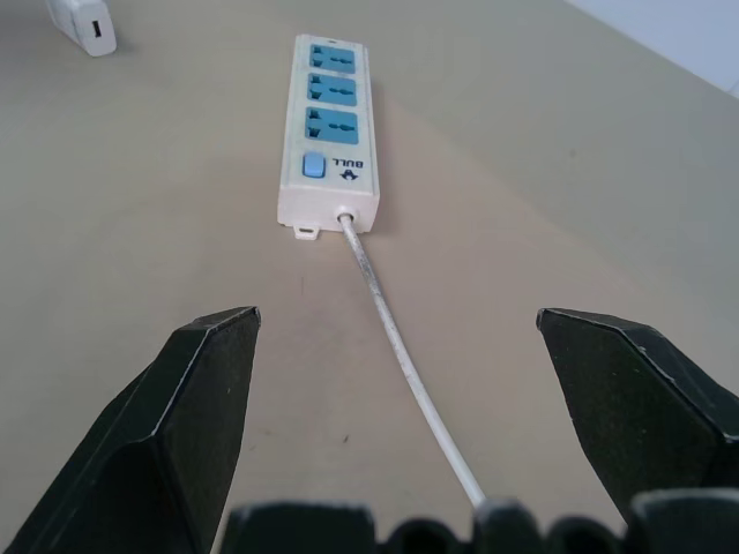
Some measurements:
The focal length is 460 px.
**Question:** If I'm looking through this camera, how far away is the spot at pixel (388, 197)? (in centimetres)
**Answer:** The spot at pixel (388, 197) sits about 31.2 cm away.

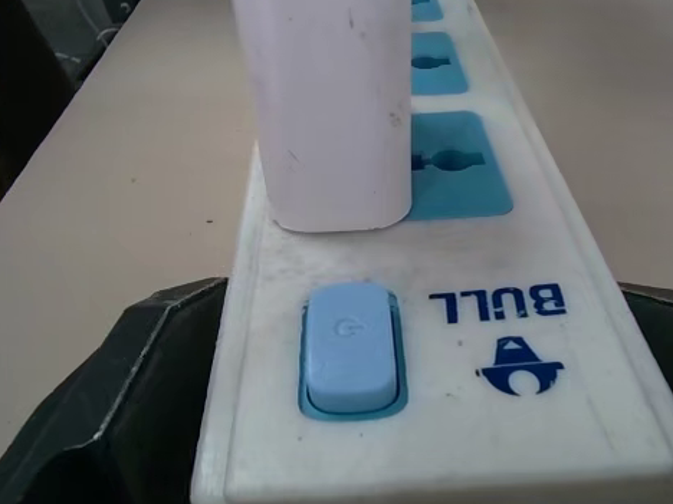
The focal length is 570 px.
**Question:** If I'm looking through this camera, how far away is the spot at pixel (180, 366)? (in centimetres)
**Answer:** The spot at pixel (180, 366) sits about 7.4 cm away.

